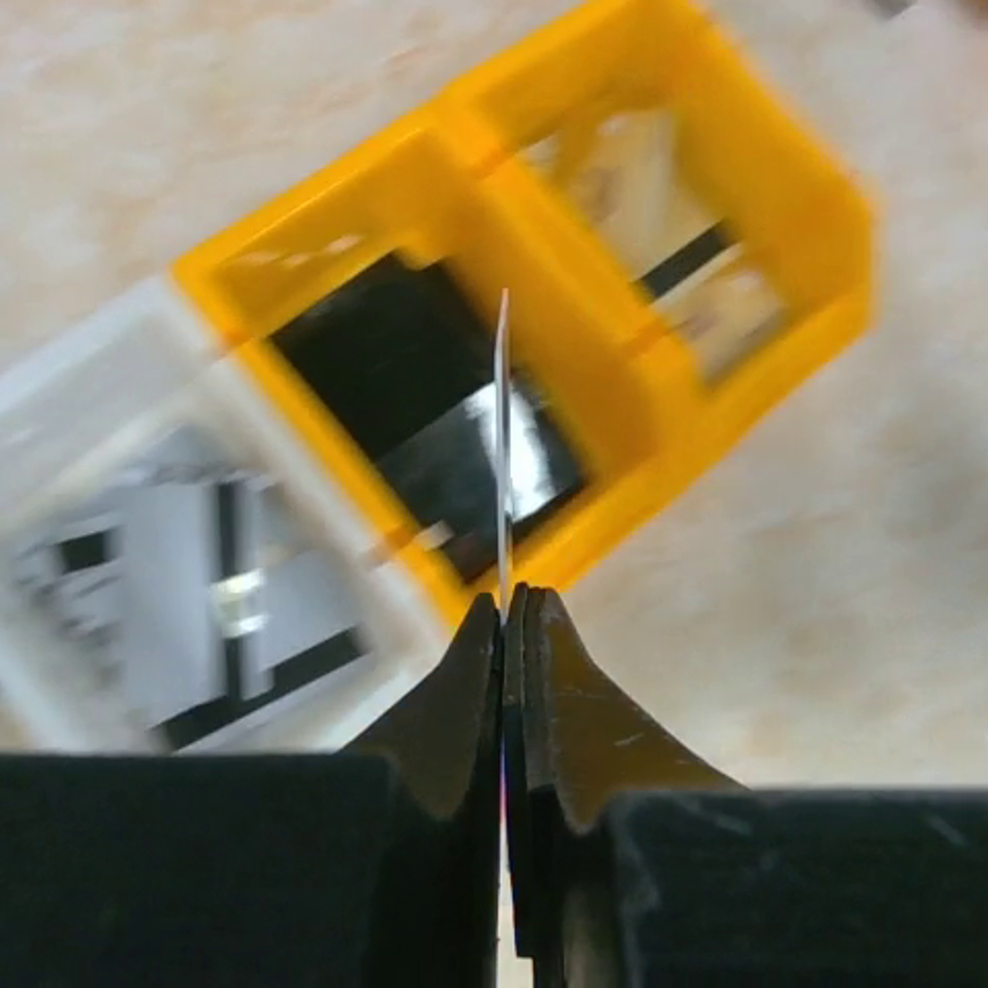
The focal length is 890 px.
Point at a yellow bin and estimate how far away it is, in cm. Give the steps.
Pixel: (453, 186)
Edges: (421, 107), (697, 474)
Size in the image = √((697 − 421)² + (474 − 107)²) = 459 px
Actual size ≈ 18.0 cm
Depth = focal length × actual size / size in the image = 890 × 18.0 / 459 = 34.9 cm
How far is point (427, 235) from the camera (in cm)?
39.4
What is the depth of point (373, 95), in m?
0.42
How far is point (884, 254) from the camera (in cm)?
45.5
